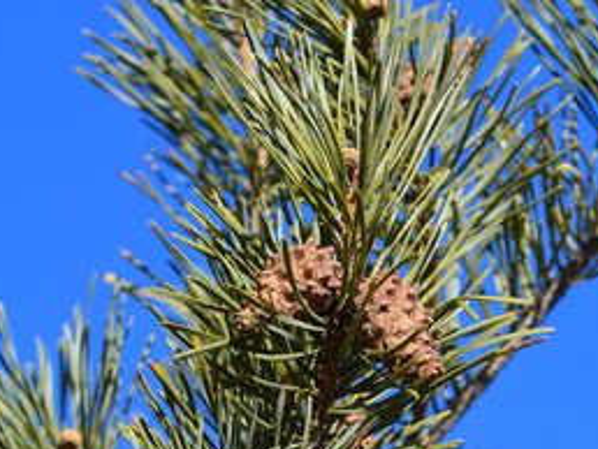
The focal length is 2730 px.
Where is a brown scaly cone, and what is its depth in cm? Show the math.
Location: (399, 327)
Endpoints: (369, 278), (429, 380)
Apparent size = √((429 − 369)² + (380 − 278)²) = 118 px
True size ≈ 4.2 cm
Depth = focal length × true size / apparent size = 2730 × 4.2 / 118 = 97.2 cm
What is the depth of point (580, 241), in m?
1.266
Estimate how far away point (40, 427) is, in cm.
122.1
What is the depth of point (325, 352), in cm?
98.3
